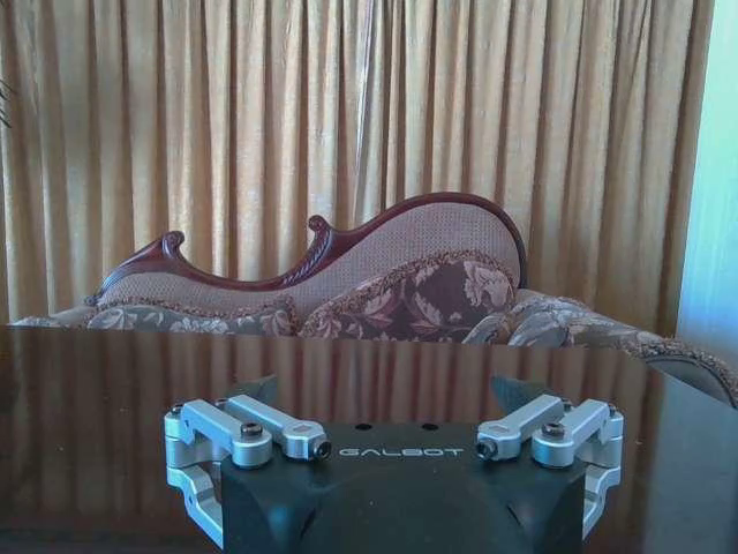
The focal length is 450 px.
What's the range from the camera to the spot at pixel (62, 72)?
Approx. 86 inches.
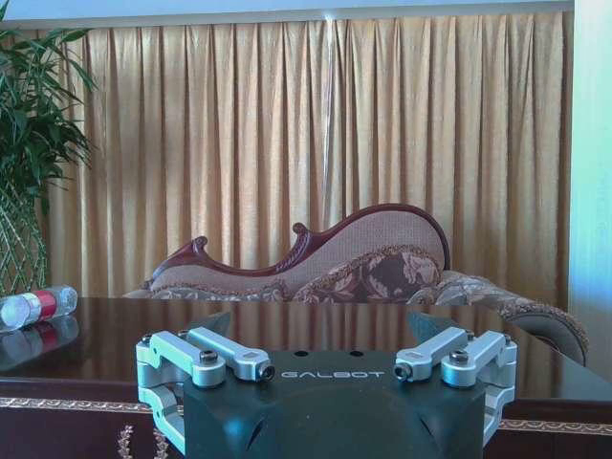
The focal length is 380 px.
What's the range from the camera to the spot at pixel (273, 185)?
Approx. 103 inches.
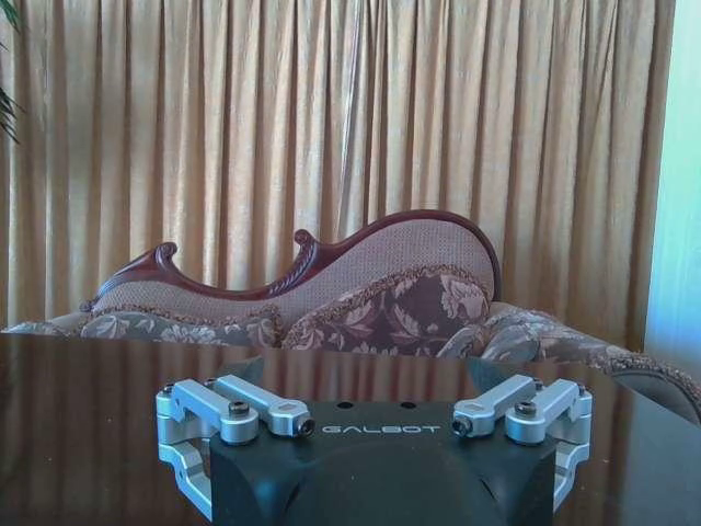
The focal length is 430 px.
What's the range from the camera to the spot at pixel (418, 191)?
Approx. 91 inches.
